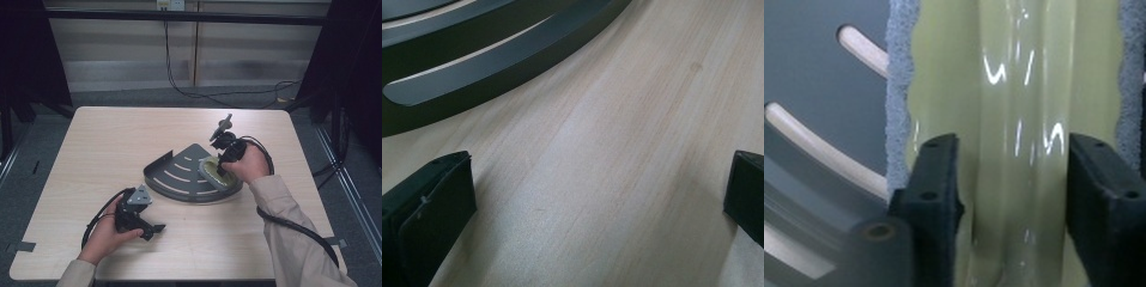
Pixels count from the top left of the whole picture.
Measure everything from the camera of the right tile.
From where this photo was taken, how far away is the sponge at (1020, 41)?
9.0 centimetres

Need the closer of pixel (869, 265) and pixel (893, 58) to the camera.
pixel (869, 265)

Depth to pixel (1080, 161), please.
8.6 centimetres

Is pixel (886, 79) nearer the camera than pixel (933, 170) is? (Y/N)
N

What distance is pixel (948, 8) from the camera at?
10.0 centimetres

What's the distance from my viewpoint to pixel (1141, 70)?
10.8 centimetres

